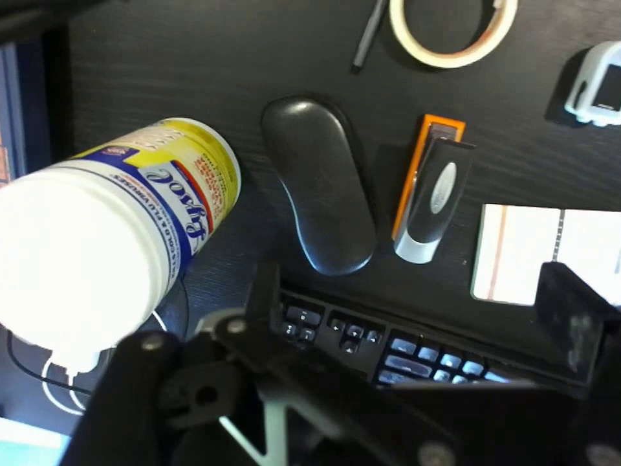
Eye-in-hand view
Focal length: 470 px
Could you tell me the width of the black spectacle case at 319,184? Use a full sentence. The estimated width of the black spectacle case at 319,184 is 6.6 cm.
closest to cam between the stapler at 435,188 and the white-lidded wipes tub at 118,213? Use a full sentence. From the camera's viewpoint, the closer of the stapler at 435,188 and the white-lidded wipes tub at 118,213 is the white-lidded wipes tub.
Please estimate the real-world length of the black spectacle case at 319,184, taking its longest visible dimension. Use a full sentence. Physically, the black spectacle case at 319,184 is about 16.0 cm in length.
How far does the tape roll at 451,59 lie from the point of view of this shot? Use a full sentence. The camera is separated from the tape roll at 451,59 by 37.4 cm.
